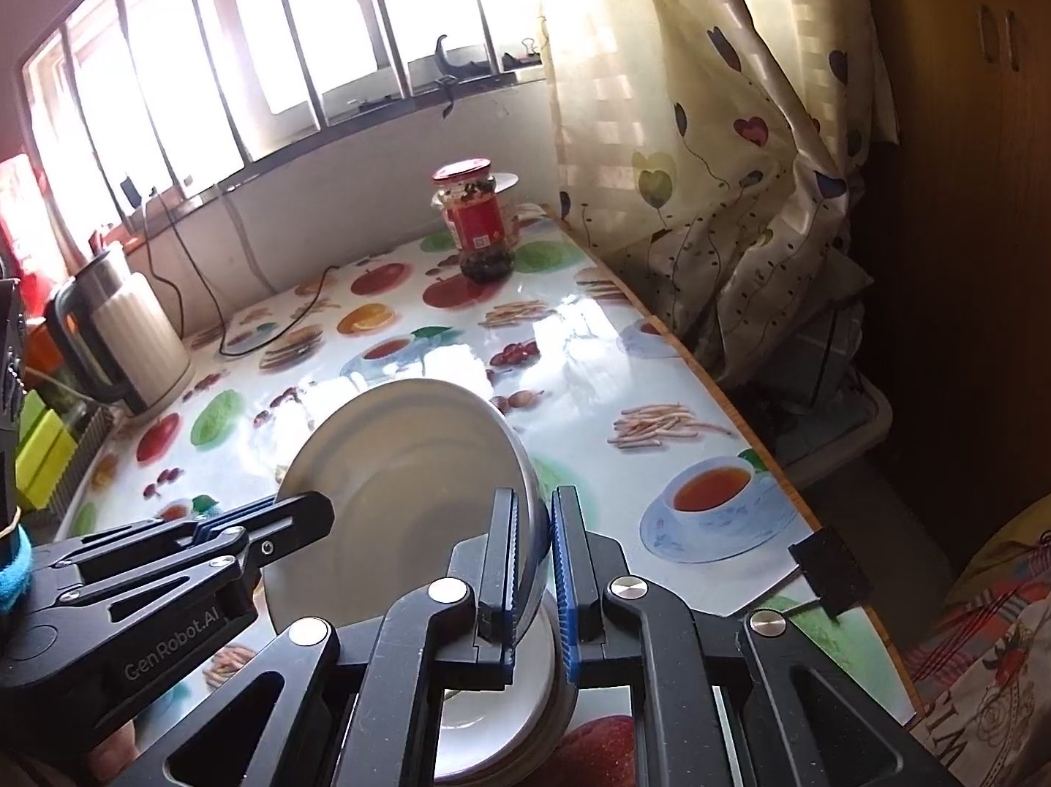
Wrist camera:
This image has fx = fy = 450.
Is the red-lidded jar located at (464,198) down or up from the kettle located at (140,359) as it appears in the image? up
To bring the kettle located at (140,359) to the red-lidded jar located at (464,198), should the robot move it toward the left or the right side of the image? right
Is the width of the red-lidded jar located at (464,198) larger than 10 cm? Nope
